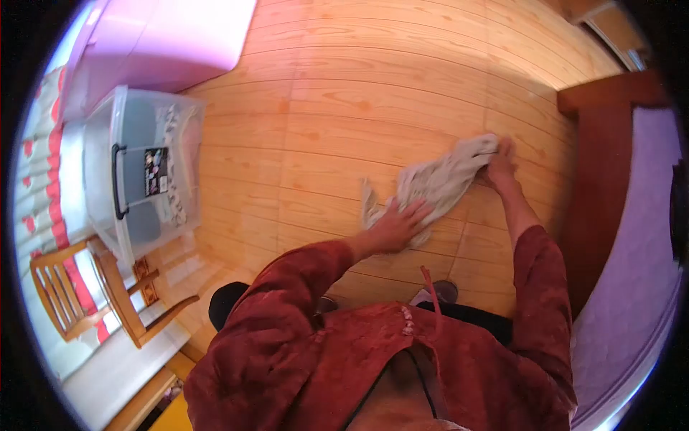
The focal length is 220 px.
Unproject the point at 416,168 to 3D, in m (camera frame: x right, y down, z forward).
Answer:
(0.146, -0.106, 0.479)

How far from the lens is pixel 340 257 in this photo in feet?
1.281

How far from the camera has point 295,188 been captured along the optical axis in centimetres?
58.3

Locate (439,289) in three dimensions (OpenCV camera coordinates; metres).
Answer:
(0.235, 0.200, 0.537)

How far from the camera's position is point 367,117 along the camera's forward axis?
49.4 centimetres

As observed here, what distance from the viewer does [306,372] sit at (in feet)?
0.572

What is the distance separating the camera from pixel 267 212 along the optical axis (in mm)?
632

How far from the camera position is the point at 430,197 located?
47.7 centimetres

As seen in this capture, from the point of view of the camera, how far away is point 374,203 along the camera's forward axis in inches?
21.24

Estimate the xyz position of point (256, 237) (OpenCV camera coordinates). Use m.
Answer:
(-0.310, 0.070, 0.669)

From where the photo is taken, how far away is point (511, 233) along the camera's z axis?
324mm

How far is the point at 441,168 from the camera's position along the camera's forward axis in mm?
461
